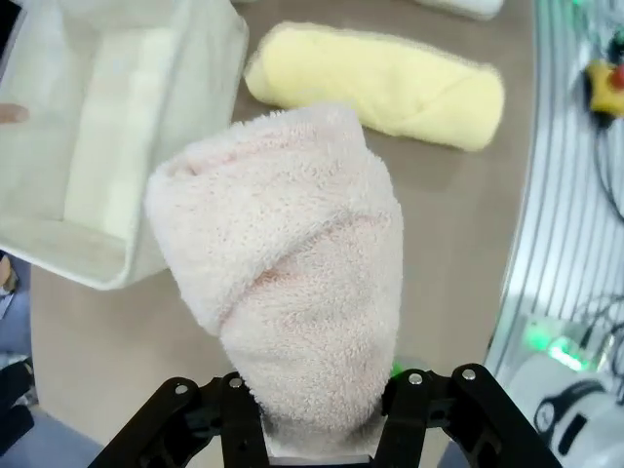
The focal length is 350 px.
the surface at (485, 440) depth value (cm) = 8.3
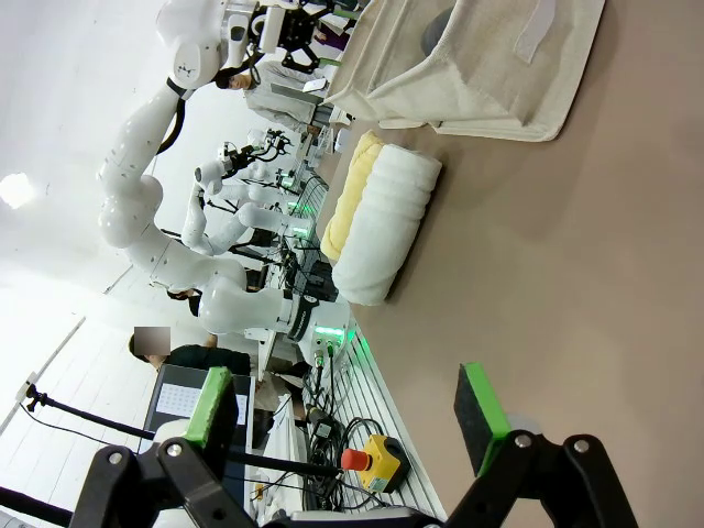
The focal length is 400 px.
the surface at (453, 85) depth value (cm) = 29.3
